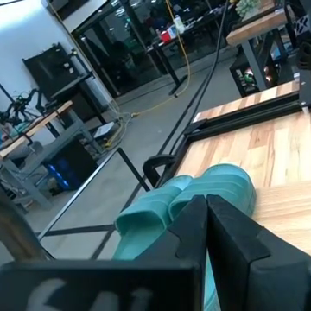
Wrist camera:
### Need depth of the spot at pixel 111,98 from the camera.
About 522 cm.

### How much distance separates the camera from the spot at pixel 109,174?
That's 337 cm.

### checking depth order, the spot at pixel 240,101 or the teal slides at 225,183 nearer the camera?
That would be the teal slides at 225,183.

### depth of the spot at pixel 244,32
179 cm.

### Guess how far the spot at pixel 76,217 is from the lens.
It's about 291 cm away.

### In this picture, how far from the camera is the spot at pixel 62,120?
About 387 cm from the camera.

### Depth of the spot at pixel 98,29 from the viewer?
I'd estimate 506 cm.

